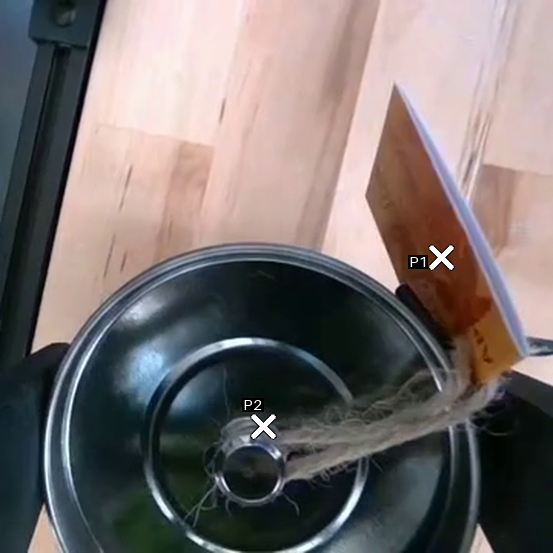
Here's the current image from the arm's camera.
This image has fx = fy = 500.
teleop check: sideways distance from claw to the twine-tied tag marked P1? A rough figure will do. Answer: Right 1 in.
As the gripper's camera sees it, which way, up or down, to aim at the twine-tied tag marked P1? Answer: Up.
